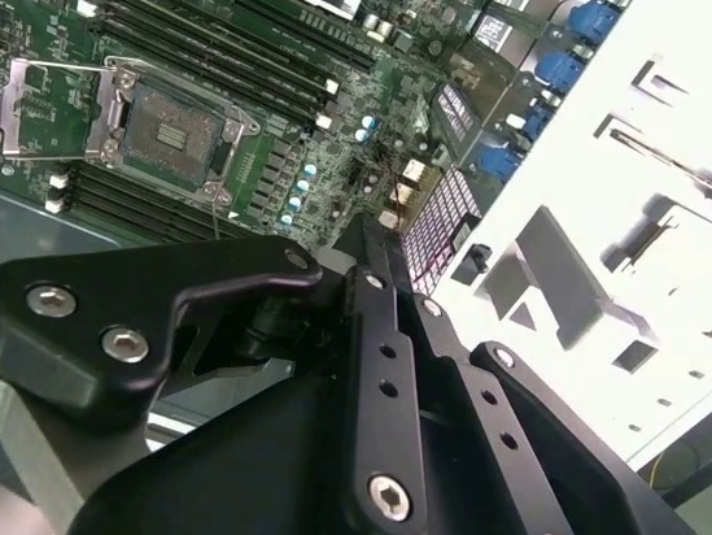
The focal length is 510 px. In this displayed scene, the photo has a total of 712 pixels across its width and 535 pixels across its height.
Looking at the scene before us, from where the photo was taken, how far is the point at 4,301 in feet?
0.214

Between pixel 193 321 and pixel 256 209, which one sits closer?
pixel 193 321

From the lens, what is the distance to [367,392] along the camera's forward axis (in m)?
0.078

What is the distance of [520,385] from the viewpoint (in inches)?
4.27

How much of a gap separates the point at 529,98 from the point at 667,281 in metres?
0.256

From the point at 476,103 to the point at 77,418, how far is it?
0.733ft

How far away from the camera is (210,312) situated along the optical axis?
0.092 metres

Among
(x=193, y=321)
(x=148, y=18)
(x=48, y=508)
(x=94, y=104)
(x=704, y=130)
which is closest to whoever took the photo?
(x=48, y=508)

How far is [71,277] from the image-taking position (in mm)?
75

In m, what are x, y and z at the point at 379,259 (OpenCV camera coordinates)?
(0.006, -0.002, 0.138)

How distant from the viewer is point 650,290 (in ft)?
1.320

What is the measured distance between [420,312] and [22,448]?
0.270 feet

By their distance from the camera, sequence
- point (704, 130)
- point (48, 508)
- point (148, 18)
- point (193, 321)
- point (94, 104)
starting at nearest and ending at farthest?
1. point (48, 508)
2. point (193, 321)
3. point (148, 18)
4. point (94, 104)
5. point (704, 130)

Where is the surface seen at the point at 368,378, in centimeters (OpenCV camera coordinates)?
(0.2, 1.8, 8.2)

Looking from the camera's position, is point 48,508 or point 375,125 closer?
point 48,508

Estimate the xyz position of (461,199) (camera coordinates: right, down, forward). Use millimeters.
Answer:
(55, -36, 273)

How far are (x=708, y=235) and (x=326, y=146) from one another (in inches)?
11.13

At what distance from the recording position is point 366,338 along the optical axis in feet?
0.304

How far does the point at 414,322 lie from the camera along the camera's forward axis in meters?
0.119

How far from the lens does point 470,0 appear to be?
0.973ft

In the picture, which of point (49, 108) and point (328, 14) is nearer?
point (328, 14)

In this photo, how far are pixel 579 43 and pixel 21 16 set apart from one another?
31.0 centimetres

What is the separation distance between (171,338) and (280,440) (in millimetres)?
22
